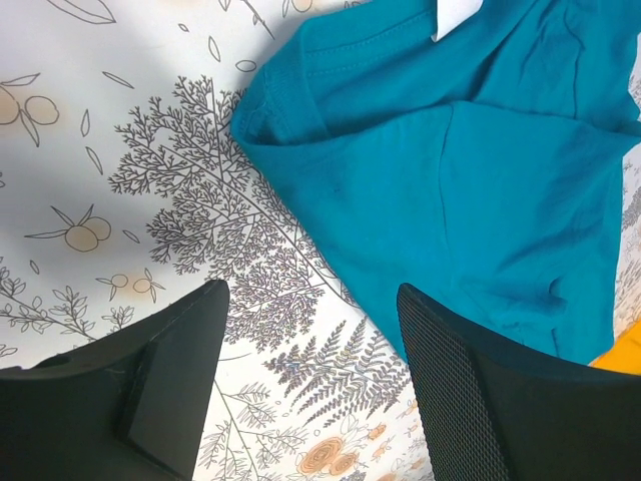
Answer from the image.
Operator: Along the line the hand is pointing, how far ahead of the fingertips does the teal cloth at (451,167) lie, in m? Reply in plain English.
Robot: Projected onto the approach axis, the distance from the fingertips to the teal cloth at (451,167) comes to 0.079 m.
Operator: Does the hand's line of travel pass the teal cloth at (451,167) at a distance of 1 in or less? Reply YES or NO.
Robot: NO
